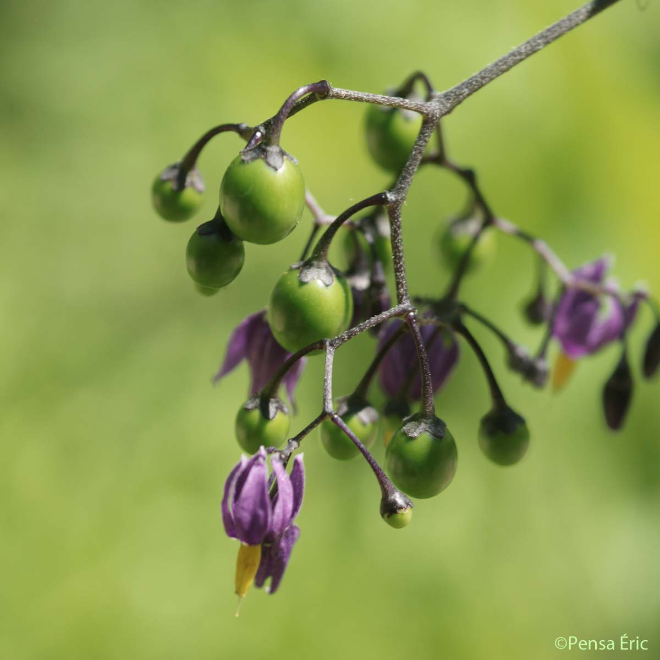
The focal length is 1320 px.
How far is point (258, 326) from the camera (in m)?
0.13
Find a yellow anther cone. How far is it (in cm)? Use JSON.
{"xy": [246, 568], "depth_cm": 11.1}
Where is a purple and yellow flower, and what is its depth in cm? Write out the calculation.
Location: (262, 518)
Edge pixels: (258, 585), (263, 448)
Size in pixels = √((263 - 258)² + (585 - 448)²) = 137 px
Physical size ≈ 1.1 cm
Distance = focal length · physical size / size in pixels = 1320 · 1.1 / 137 = 10.6 cm
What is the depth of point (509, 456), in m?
0.13
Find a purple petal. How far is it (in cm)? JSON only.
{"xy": [252, 501], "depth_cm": 10.9}
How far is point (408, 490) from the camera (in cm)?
11.2
